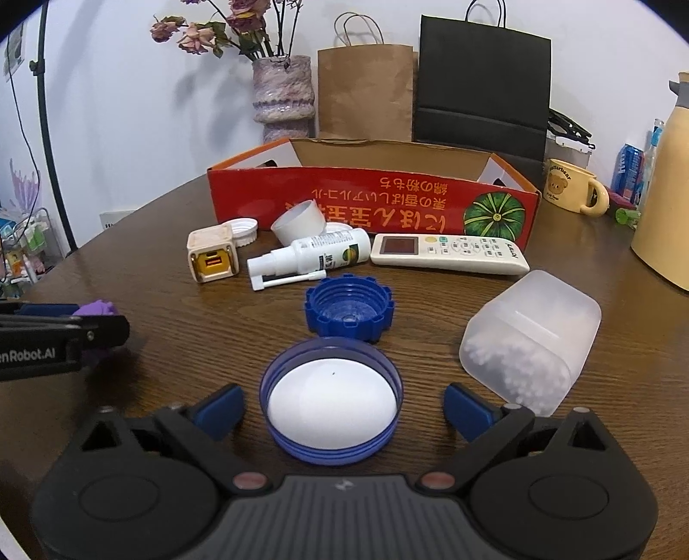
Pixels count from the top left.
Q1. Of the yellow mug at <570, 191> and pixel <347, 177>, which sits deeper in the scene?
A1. The yellow mug at <570, 191>

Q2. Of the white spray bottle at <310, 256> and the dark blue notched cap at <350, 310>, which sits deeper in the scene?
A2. The white spray bottle

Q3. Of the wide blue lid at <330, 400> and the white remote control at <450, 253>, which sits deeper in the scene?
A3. The white remote control

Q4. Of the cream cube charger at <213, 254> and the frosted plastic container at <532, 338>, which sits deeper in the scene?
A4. The cream cube charger

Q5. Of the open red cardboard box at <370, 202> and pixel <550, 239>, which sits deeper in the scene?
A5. Pixel <550, 239>

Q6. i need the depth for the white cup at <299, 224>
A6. 25.5 centimetres

